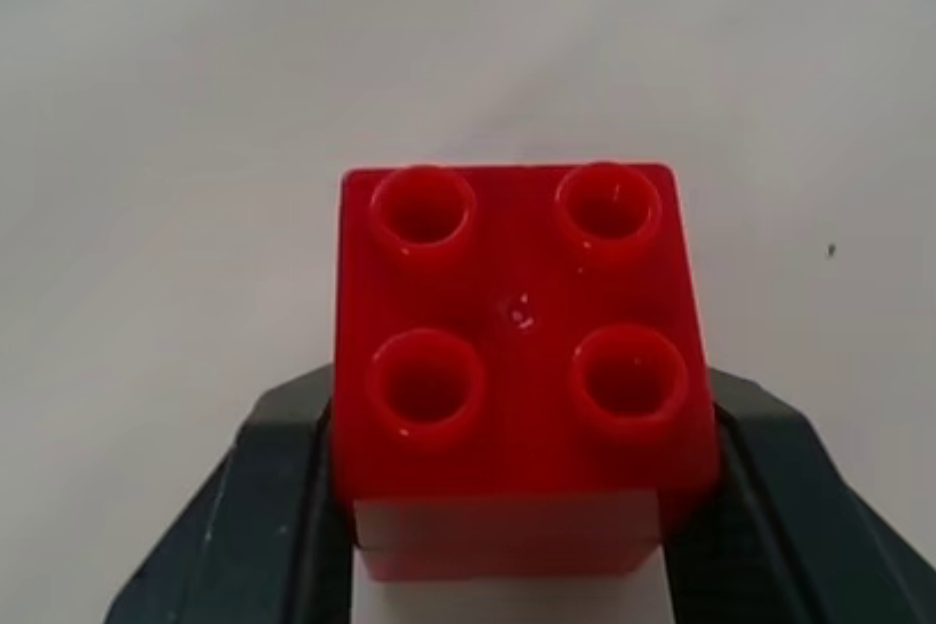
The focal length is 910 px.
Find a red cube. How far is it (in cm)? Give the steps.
Pixel: (526, 419)
Edges: (337, 372), (705, 367)
Apparent span = sqrt((705 - 337)^2 + (372 - 367)^2) = 368 px
True span ≈ 3.0 cm
Depth = focal length * true span / apparent span = 910 * 3.0 / 368 = 7.4 cm
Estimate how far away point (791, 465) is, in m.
0.069
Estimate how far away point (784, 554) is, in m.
0.063
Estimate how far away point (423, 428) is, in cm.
7.0
